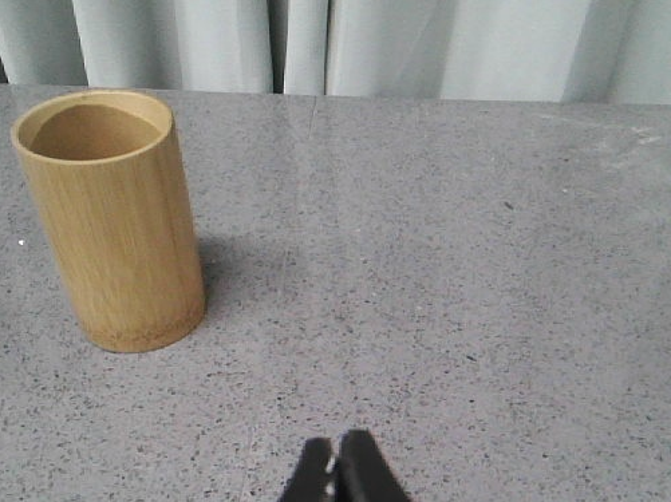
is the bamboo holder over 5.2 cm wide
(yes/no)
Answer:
Yes
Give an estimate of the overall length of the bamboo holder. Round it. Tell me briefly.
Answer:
About 15 cm.
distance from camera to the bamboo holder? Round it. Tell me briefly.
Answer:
Depth: 31 cm.
